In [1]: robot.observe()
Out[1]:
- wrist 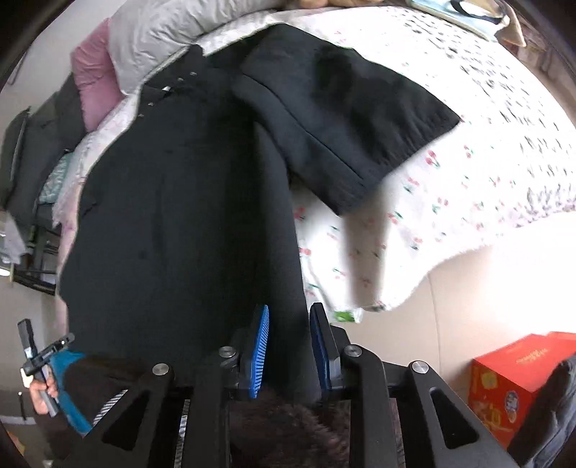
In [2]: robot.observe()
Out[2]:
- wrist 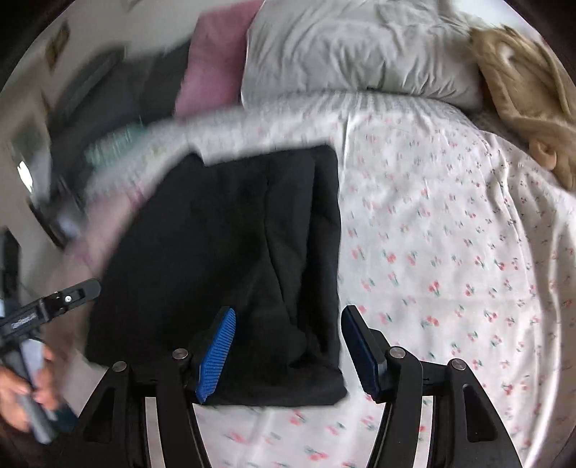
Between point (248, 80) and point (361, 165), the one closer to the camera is point (361, 165).
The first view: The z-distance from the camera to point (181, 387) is 6.0 cm.
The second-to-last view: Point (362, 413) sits 4.7 cm from the camera.
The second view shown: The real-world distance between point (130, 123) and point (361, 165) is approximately 129.2 cm.
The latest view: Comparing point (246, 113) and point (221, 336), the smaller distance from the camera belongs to point (221, 336).
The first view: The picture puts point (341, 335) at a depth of 9.0 cm.
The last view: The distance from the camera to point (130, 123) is 86.6 cm.
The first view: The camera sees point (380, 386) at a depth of 5.6 cm.
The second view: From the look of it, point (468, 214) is 22.7 cm from the camera.
